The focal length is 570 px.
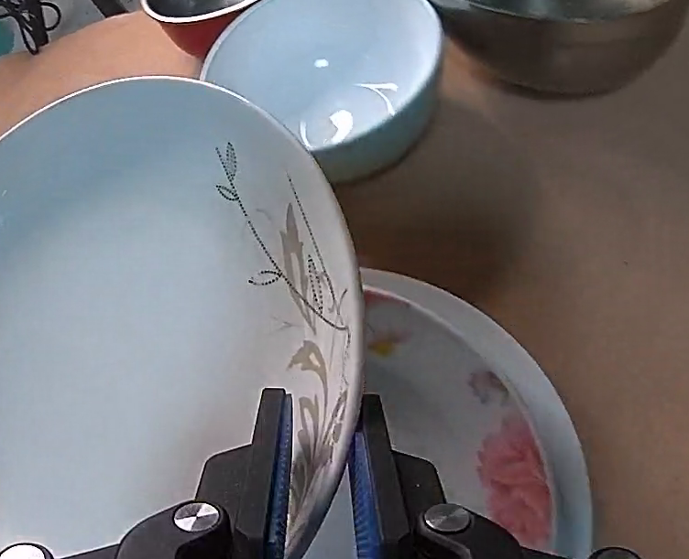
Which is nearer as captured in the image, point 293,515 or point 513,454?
point 293,515

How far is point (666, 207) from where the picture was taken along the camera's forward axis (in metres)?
0.219

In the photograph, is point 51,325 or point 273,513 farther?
point 51,325

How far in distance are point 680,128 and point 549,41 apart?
0.087 meters

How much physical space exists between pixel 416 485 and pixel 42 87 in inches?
16.02

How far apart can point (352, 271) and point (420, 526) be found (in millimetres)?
54

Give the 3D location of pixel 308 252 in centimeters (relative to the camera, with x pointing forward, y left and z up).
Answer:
(13.1, 0.8, 0.6)

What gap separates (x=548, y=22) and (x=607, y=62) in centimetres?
3.7

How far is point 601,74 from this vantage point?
0.712 ft

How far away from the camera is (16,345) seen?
6.49 inches

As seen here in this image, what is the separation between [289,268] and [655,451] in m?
0.155

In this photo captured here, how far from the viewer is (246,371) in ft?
0.464

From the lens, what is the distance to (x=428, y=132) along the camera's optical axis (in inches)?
10.31

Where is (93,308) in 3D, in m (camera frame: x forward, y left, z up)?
(0.163, 0.077, -0.009)

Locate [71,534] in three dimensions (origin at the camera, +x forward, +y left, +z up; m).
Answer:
(0.137, 0.077, -0.074)

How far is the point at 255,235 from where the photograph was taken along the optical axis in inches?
5.85

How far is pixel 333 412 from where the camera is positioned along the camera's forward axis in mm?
112

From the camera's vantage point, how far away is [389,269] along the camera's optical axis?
0.239 metres

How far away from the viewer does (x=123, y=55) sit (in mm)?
351

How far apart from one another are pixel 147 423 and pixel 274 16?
0.199 metres

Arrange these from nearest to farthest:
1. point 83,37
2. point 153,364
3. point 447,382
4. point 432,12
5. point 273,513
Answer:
1. point 273,513
2. point 153,364
3. point 447,382
4. point 432,12
5. point 83,37

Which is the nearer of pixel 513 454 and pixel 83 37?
pixel 513 454

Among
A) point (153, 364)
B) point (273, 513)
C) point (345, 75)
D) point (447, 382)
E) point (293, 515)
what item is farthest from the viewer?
point (345, 75)
